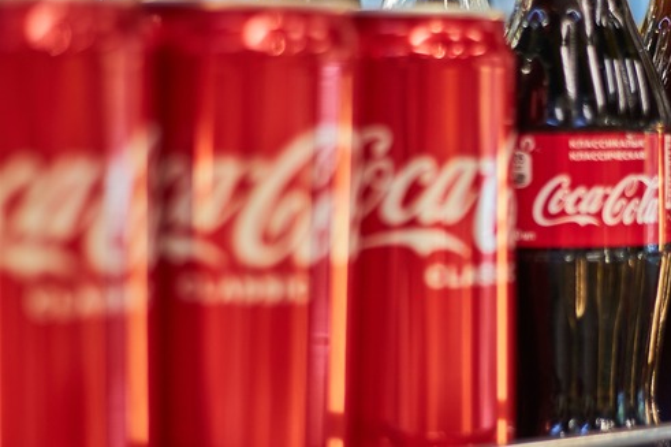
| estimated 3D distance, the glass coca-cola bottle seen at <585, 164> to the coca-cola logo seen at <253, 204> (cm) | 11.1 |
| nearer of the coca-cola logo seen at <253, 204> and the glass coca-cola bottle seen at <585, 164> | coca-cola logo |
